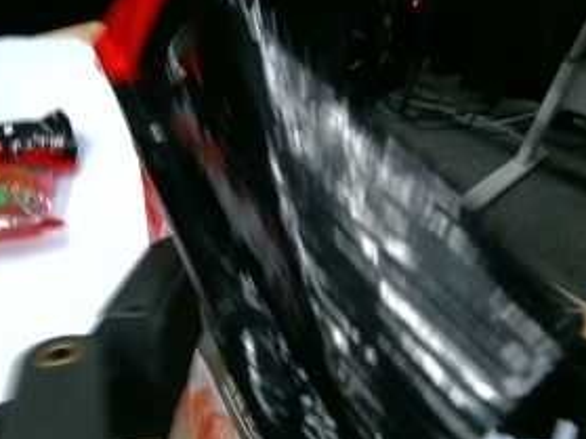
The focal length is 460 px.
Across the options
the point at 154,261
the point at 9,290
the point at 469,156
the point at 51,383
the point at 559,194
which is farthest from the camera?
the point at 469,156

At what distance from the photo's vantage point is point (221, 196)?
0.073 m

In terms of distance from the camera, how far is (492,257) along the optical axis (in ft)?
0.203

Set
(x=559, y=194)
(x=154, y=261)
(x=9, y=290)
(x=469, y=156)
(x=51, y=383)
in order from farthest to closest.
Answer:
(x=469, y=156) → (x=559, y=194) → (x=9, y=290) → (x=154, y=261) → (x=51, y=383)

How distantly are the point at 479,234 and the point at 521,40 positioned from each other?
201.6 centimetres

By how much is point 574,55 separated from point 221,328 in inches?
61.25

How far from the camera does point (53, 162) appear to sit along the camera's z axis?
0.373 meters

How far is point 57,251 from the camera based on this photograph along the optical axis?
0.318 meters

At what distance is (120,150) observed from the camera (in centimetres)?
41.2

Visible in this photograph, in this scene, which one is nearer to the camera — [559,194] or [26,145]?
[26,145]

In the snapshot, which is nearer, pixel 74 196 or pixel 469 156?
pixel 74 196

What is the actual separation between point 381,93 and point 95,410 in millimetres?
1961

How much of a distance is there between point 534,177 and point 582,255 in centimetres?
35.5

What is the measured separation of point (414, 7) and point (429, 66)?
12.14 inches

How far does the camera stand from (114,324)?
71 mm

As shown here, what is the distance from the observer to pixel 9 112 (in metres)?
0.445

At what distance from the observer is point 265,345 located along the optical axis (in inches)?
2.77

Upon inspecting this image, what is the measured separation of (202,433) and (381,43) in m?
1.860

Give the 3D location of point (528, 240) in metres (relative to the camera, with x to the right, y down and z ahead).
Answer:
(0.681, 0.062, 1.341)

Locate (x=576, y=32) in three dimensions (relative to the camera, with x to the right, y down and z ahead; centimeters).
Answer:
(100.1, -66.0, 165.3)

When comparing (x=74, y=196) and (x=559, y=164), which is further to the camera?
(x=559, y=164)

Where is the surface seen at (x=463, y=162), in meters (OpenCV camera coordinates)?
(0.593, -0.197, 1.619)

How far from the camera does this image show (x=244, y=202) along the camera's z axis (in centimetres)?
7.1
